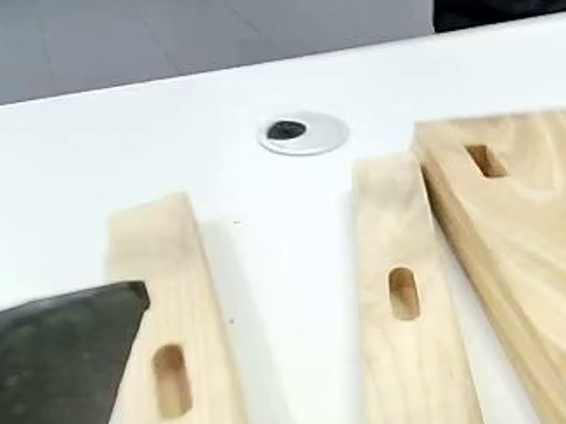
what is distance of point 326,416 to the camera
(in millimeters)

196mm

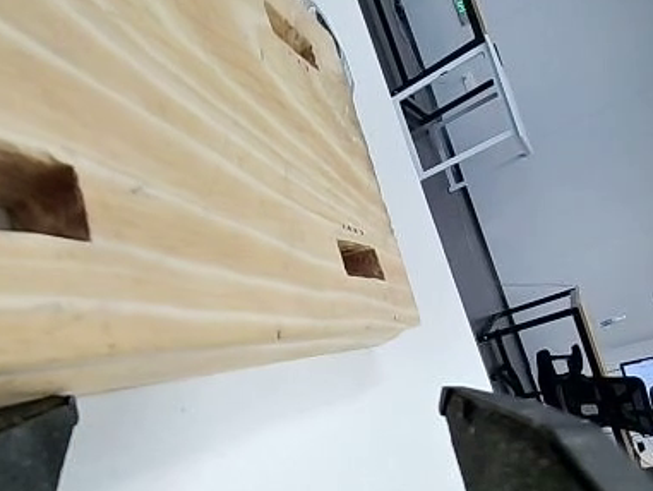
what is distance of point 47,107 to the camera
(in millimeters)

82mm

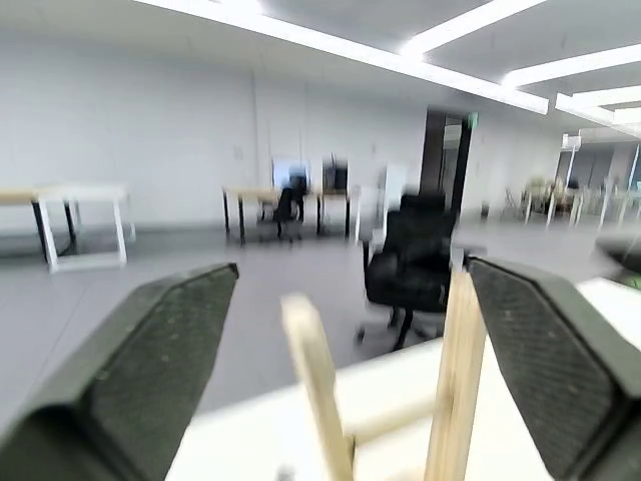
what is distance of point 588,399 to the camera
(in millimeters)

54mm

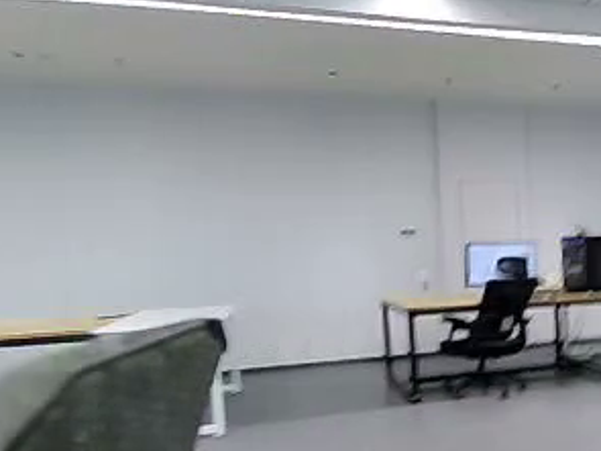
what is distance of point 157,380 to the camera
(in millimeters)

81mm

